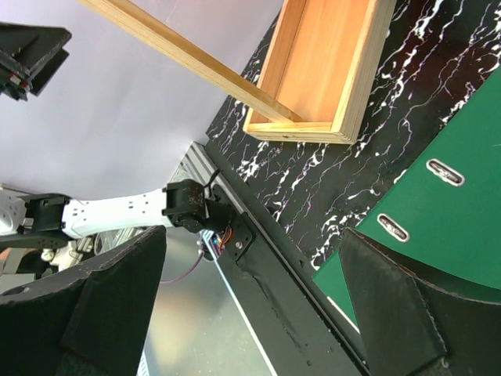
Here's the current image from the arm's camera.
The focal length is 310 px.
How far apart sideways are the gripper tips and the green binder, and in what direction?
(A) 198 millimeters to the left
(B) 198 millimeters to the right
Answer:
B
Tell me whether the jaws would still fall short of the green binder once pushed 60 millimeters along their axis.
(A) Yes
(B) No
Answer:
A
